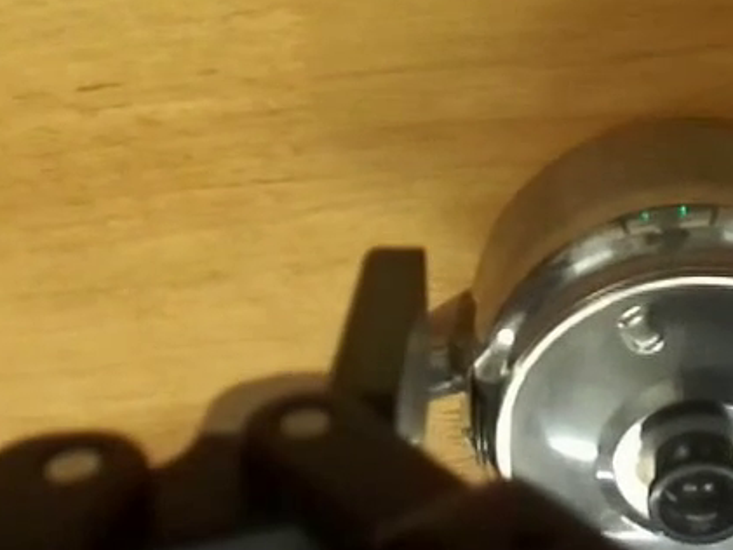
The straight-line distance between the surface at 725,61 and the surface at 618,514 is 4.8 inches.
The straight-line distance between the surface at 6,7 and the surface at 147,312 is 3.9 inches.
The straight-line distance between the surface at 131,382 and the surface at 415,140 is 4.9 inches.
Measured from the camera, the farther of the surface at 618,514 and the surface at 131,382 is the surface at 131,382.
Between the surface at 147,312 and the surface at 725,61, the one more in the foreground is the surface at 725,61.
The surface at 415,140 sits 14.1 inches from the camera.
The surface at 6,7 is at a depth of 13.9 inches.
